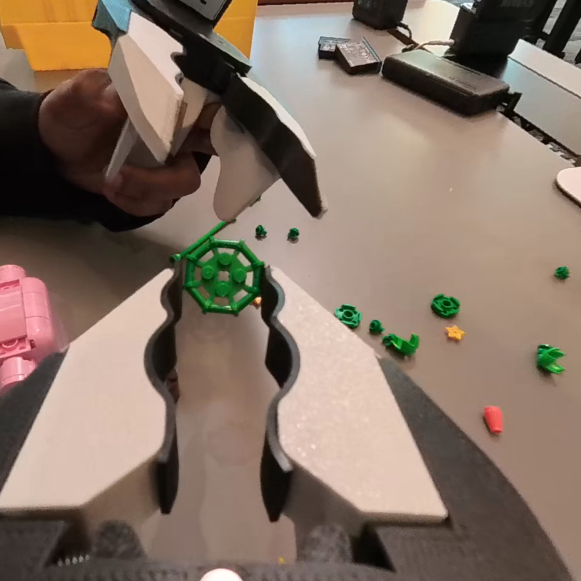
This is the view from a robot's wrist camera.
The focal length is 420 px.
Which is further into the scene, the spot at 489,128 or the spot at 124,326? the spot at 489,128
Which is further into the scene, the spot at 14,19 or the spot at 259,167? the spot at 14,19
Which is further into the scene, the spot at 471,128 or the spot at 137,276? the spot at 471,128
